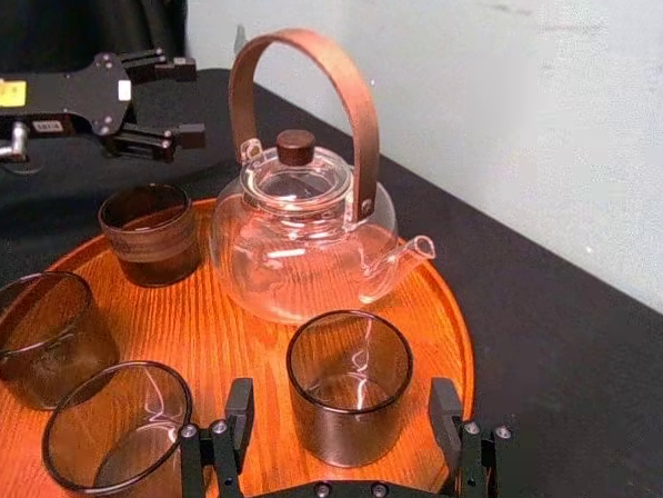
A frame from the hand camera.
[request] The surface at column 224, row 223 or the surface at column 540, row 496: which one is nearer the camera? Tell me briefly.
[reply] I'd say the surface at column 540, row 496.
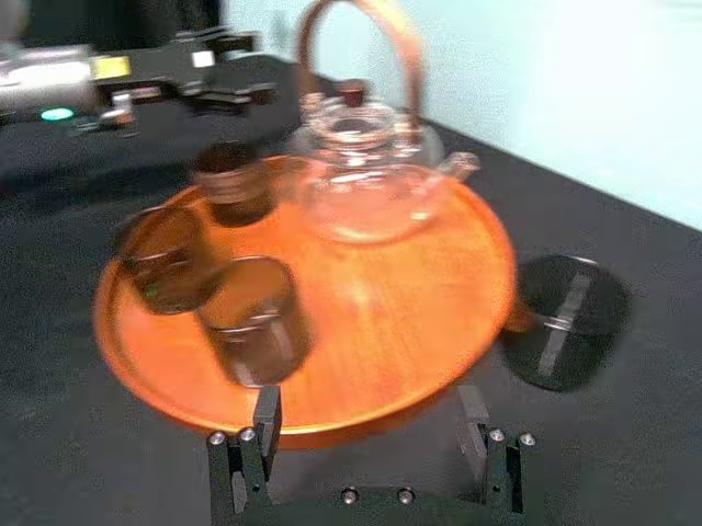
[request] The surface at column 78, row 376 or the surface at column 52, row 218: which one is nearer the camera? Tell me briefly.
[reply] I'd say the surface at column 78, row 376.
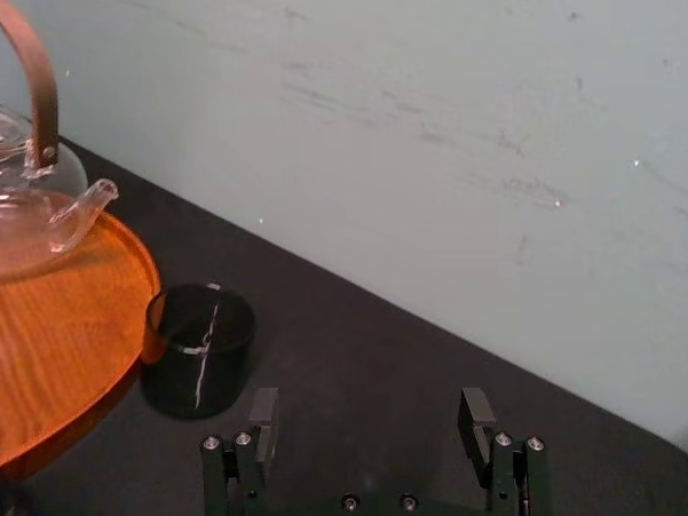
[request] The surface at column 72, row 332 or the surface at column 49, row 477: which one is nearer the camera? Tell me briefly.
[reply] I'd say the surface at column 49, row 477.
